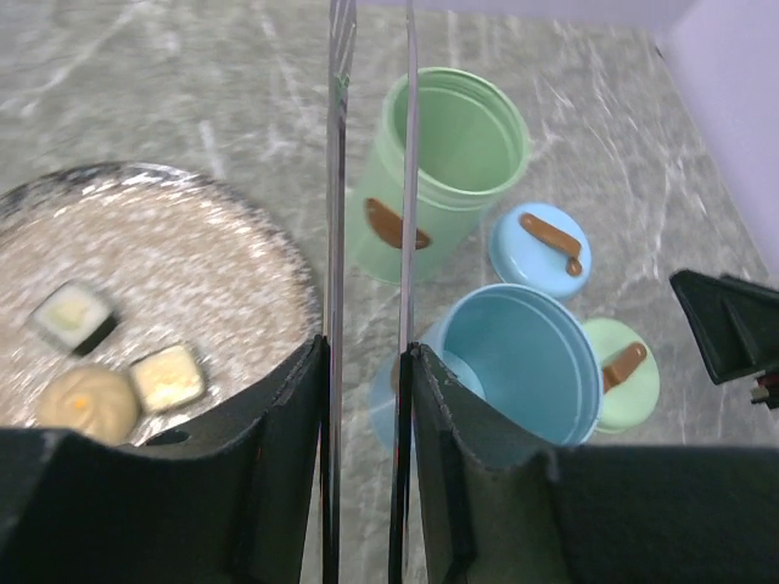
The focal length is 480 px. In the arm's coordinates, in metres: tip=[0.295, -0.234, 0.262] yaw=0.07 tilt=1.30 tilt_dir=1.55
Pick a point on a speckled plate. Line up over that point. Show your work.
Speckled plate: pixel (196, 267)
Going straight down, the gripper lands at: (282, 437)
Gap right in the image: about -0.081 m
Gap up in the image: about 0.130 m
Image right, in the arm's axes = (cos(yaw), sin(yaw)) = (cos(0.07), sin(0.07)) = (0.998, 0.070)
Image up, in the arm's axes = (-sin(yaw), cos(yaw)) = (-0.070, 0.998)
Move = gap right * image right + gap up * image up = -0.081 * (0.998, 0.070) + 0.130 * (-0.070, 0.998) = (-0.090, 0.124) m
Target = tip + move = (0.295, -0.234) + (-0.090, 0.124) = (0.205, -0.110) m
Length of the move = sqrt((-0.090)^2 + 0.124^2) = 0.153 m
Lined up before moving (within 0.02 m)? 0.153 >= 0.02, so no
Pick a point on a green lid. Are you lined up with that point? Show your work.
Green lid: pixel (631, 400)
Going straight down, the gripper lands at: (282, 437)
Gap right in the image: about 0.311 m
Gap up in the image: about 0.042 m
Image right, in the arm's axes = (cos(yaw), sin(yaw)) = (cos(0.07), sin(0.07)) = (0.998, 0.070)
Image up, in the arm's axes = (-sin(yaw), cos(yaw)) = (-0.070, 0.998)
Move = gap right * image right + gap up * image up = 0.311 * (0.998, 0.070) + 0.042 * (-0.070, 0.998) = (0.307, 0.064) m
Target = tip + move = (0.295, -0.234) + (0.307, 0.064) = (0.602, -0.170) m
Length of the move = sqrt(0.307^2 + 0.064^2) = 0.314 m
Lined up (within 0.02 m)? 0.314 >= 0.02, so no
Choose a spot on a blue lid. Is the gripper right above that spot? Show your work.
Blue lid: pixel (523, 260)
Going straight down, the gripper lands at: (282, 437)
Gap right in the image: about 0.213 m
Gap up in the image: about 0.173 m
Image right, in the arm's axes = (cos(yaw), sin(yaw)) = (cos(0.07), sin(0.07)) = (0.998, 0.070)
Image up, in the arm's axes = (-sin(yaw), cos(yaw)) = (-0.070, 0.998)
Move = gap right * image right + gap up * image up = 0.213 * (0.998, 0.070) + 0.173 * (-0.070, 0.998) = (0.200, 0.188) m
Target = tip + move = (0.295, -0.234) + (0.200, 0.188) = (0.495, -0.046) m
Length of the move = sqrt(0.200^2 + 0.188^2) = 0.274 m
Lined up (within 0.02 m)? 0.274 >= 0.02, so no
